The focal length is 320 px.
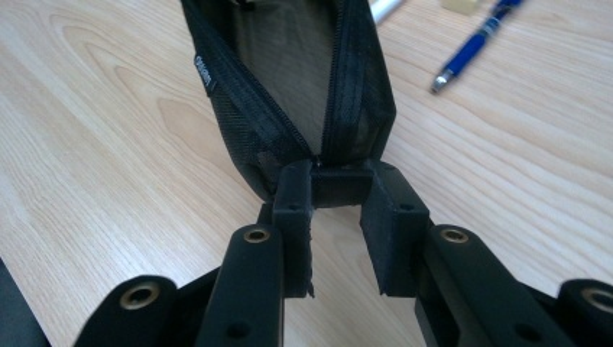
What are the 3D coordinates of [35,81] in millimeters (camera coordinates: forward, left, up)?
(244, 212, 72)

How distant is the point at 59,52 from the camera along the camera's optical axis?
0.853 ft

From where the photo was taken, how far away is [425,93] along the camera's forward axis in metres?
0.199

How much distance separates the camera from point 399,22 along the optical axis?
235mm

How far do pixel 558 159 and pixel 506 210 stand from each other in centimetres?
4.5

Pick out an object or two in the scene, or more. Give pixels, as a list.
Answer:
- black mesh pouch (304,80)

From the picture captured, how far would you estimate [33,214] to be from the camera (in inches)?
7.27

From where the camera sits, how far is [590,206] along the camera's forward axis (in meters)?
0.154

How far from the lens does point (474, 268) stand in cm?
6.1

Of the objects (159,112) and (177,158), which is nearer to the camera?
(177,158)

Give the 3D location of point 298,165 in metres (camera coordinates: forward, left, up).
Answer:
(0.099, 0.002, 0.002)

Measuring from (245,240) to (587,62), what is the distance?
0.246 metres

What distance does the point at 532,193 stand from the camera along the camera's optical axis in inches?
6.32

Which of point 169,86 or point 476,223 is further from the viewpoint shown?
point 169,86

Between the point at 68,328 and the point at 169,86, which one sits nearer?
the point at 68,328

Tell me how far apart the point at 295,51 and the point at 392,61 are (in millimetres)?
67

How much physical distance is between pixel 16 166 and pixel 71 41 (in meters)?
0.125

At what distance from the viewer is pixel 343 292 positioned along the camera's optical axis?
146 mm
